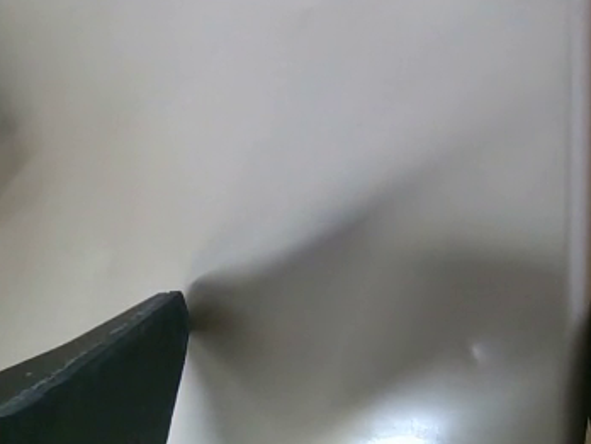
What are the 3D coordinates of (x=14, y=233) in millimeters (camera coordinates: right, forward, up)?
(-68, 172, -3)

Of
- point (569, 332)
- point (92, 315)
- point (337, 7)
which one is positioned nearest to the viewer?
point (569, 332)

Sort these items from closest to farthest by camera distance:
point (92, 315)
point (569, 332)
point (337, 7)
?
point (569, 332), point (337, 7), point (92, 315)

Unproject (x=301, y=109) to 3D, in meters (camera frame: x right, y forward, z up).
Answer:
(0.002, 0.138, 0.023)

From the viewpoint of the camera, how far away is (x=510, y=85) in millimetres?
120

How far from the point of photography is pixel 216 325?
0.466 feet

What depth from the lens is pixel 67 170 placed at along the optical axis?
16.5 centimetres

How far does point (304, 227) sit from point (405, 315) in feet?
0.089

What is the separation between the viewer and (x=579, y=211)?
0.374 feet

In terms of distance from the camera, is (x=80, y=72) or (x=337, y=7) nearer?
(x=337, y=7)

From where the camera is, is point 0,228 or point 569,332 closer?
point 569,332

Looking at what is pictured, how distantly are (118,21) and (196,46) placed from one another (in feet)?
0.078

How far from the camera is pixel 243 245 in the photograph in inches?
5.54

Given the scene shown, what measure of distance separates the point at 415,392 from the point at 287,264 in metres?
0.036

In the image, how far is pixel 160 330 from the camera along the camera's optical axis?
0.141 m

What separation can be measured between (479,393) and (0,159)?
13.0 cm

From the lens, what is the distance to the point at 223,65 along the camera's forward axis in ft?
0.484

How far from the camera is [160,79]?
0.155m

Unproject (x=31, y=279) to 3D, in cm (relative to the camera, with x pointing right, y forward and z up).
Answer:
(-6.3, 16.8, -1.4)

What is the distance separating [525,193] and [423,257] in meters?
0.022

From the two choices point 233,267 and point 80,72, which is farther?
point 80,72

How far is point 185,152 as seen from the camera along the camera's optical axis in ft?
0.492

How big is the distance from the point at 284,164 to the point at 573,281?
0.201ft
